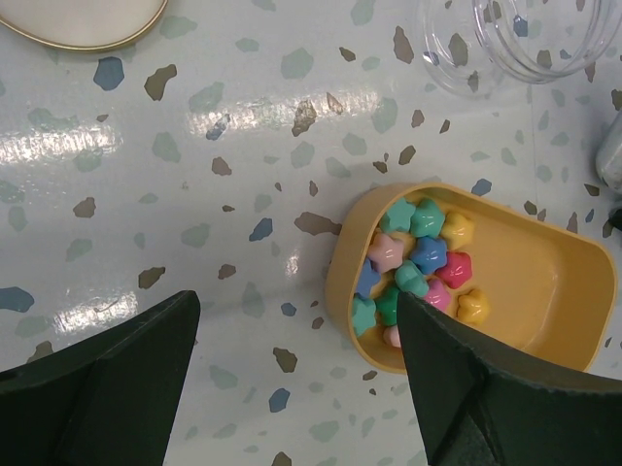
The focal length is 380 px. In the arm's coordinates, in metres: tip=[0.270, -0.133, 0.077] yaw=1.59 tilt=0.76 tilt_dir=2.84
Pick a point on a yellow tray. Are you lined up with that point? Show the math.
Yellow tray: at (547, 279)
Spot straight below the gripper: (265, 265)
Error right in the picture ≈ 0.209 m
Error up in the picture ≈ -0.022 m
Picture right, in the arm's axes = (cos(yaw), sin(yaw)) = (cos(1.59), sin(1.59)) = (-0.019, 1.000)
Picture up, in the arm's axes = (-sin(yaw), cos(yaw)) = (-1.000, -0.019)
Move = error right · picture right + error up · picture up = 0.209 · (-0.019, 1.000) + (-0.022) · (-1.000, -0.019) = (0.018, 0.209) m
Goal = tip + move = (0.270, -0.133) + (0.018, 0.209) = (0.288, 0.076) m
Distance to move = √(0.018² + 0.209²) = 0.210 m
Lined up (within 0.02 m)? 0.210 ≥ 0.02, so no
